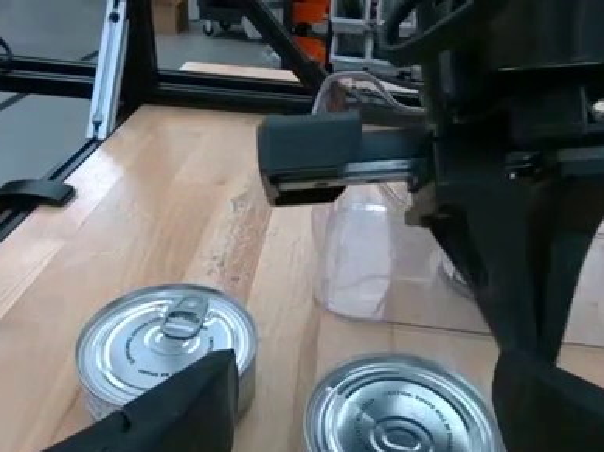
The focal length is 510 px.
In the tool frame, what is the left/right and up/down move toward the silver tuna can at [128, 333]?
To center the silver tuna can at [128, 333] on the tool axis, the gripper moves 10.4 centimeters to the left and 5.7 centimeters down.
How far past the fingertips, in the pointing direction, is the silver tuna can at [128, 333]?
The silver tuna can at [128, 333] is 13.1 centimeters ahead.
